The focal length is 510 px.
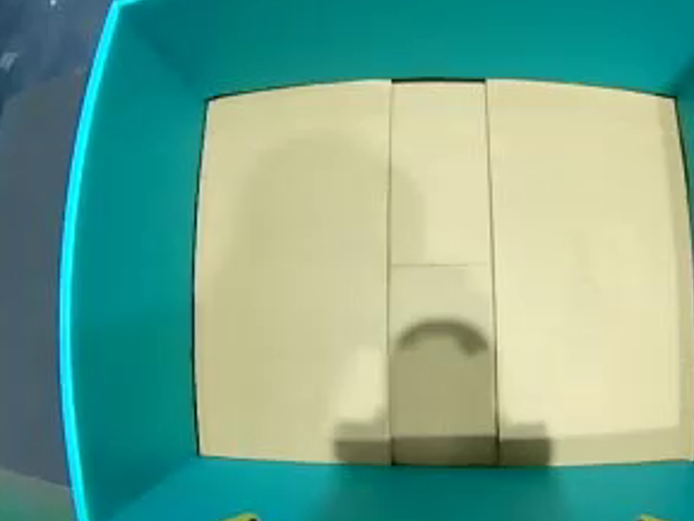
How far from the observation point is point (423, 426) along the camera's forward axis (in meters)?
0.312

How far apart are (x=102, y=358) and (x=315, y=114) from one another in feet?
0.710

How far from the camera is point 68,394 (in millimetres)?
225

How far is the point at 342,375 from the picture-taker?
1.078 feet

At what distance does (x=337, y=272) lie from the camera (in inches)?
13.37

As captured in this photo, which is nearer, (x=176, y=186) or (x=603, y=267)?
(x=603, y=267)

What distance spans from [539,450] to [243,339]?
21.3 cm

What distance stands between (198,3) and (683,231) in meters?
0.346

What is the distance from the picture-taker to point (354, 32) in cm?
29.9

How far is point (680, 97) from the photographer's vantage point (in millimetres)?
299

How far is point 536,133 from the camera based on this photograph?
0.326 metres

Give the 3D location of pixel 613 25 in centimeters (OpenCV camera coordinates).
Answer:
(14.8, -15.0, 25.3)

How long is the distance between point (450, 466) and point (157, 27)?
34.0cm

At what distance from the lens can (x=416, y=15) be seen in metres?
0.279

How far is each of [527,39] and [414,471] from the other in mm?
283

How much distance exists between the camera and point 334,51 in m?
0.320

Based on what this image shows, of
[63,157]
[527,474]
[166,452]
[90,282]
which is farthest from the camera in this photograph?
[63,157]

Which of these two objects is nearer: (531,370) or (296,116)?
(531,370)

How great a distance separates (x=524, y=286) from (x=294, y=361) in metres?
0.160

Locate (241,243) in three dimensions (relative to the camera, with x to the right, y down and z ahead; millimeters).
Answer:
(-75, -13, 358)

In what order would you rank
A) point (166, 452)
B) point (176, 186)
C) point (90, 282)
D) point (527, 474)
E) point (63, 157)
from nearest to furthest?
point (90, 282) < point (527, 474) < point (166, 452) < point (176, 186) < point (63, 157)

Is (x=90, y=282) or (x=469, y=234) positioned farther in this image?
(x=469, y=234)

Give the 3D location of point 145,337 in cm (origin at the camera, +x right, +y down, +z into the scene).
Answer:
(-12.7, 4.2, 29.7)
